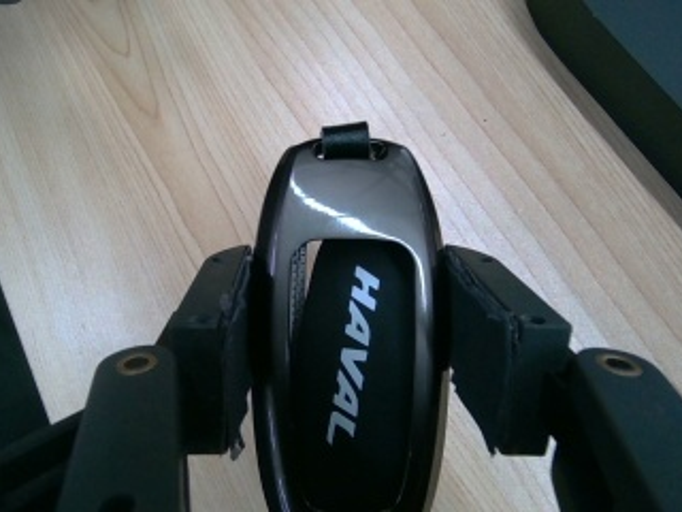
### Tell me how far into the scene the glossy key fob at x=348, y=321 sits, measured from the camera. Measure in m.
0.086 metres

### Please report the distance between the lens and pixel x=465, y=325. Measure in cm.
8.3 centimetres

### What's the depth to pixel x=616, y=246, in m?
0.187 metres

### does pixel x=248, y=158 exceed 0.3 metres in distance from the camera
no

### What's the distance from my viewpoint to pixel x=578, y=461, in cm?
6.5 centimetres

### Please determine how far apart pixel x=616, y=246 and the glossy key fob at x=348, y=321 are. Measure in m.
0.146 metres

